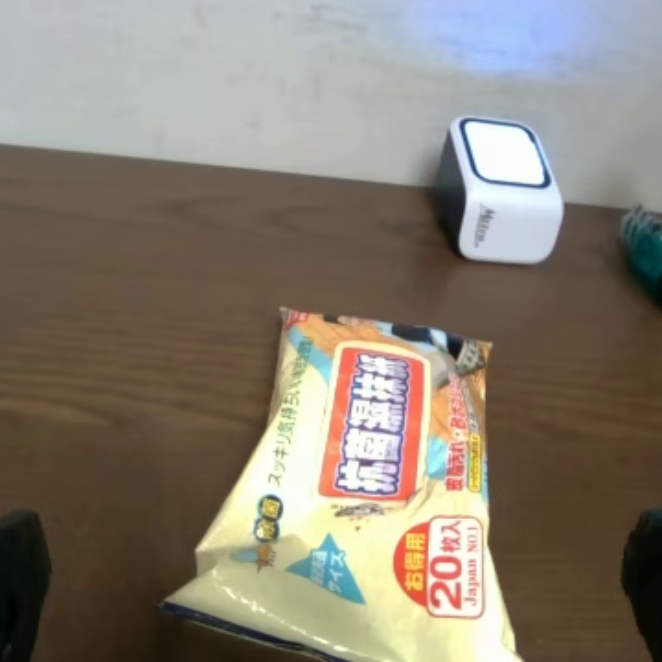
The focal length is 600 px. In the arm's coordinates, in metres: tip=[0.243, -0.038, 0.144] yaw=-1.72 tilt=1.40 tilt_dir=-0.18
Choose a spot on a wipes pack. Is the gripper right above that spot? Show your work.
Wipes pack: at (357, 486)
Where the gripper would land: below the picture
Error right in the picture ~ 0.028 m
Error up in the picture ~ 0.098 m
Picture right, in the arm's axes = (cos(yaw), sin(yaw)) = (cos(-1.72), sin(-1.72)) = (-0.149, -0.989)
Picture up, in the arm's axes = (-sin(yaw), cos(yaw)) = (0.989, -0.149)
Move = error right * picture right + error up * picture up = 0.028 * (-0.149, -0.989) + 0.098 * (0.989, -0.149) = (0.093, -0.042) m
Goal = tip + move = (0.243, -0.038) + (0.093, -0.042) = (0.336, -0.080) m
Distance to move = sqrt(0.093**2 + (-0.042)**2) = 0.102 m
Lined up (within 0.02 m)? 0.102 >= 0.02, so no
